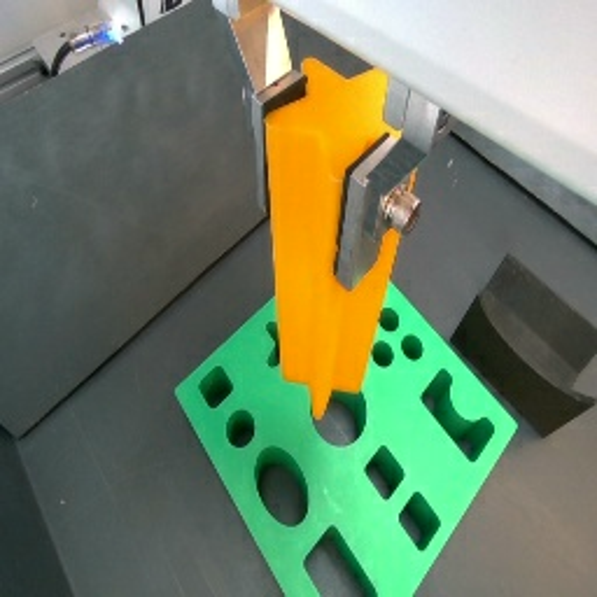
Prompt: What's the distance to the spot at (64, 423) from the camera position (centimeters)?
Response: 38.2 cm

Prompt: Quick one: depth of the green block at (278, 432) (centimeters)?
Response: 33.0 cm

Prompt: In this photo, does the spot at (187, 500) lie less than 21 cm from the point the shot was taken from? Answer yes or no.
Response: No

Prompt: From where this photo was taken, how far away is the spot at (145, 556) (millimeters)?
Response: 332 mm

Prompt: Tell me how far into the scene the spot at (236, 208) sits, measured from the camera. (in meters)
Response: 0.469 m

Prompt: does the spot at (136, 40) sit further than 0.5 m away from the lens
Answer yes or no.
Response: No

